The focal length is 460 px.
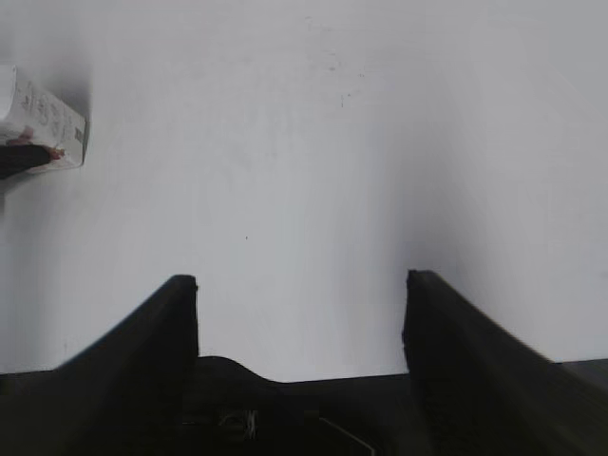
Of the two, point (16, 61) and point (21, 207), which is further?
point (16, 61)

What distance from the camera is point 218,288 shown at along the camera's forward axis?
386mm

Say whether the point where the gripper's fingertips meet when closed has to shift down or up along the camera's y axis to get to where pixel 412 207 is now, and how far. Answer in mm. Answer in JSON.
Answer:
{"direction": "up", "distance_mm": 28}

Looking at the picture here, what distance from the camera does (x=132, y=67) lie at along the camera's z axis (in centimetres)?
47.0

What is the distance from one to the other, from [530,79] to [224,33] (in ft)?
0.931

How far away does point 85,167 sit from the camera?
445mm

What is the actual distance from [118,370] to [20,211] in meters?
0.440

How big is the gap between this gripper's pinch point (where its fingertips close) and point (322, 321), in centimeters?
25.0

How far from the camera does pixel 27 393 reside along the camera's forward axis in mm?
71

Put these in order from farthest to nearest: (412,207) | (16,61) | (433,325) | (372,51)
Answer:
1. (16,61)
2. (372,51)
3. (412,207)
4. (433,325)

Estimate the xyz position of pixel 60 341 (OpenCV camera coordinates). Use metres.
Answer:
(-0.208, 0.111, 0.398)

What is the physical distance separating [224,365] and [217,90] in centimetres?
24.8

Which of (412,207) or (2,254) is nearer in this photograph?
(412,207)

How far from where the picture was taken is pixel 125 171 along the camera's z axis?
1.428 ft

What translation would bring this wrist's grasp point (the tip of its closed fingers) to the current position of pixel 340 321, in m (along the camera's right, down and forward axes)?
(0.028, 0.060, 0.240)

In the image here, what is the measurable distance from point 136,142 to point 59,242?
114mm

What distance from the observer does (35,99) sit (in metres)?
0.390

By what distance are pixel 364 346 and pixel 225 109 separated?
9.63 inches

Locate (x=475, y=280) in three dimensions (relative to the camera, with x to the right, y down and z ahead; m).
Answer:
(0.127, 0.053, 0.352)

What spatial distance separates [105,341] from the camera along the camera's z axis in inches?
3.39

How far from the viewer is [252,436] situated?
0.352m

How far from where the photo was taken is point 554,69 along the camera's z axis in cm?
38.9

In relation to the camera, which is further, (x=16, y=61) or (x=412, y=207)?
(x=16, y=61)

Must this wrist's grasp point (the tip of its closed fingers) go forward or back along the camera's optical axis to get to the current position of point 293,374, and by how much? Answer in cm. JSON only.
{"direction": "forward", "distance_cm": 23.5}

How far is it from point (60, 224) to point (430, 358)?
1.368 feet

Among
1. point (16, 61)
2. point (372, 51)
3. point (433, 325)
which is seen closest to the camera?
point (433, 325)

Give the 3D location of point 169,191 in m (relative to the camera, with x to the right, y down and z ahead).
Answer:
(-0.123, -0.017, 0.421)
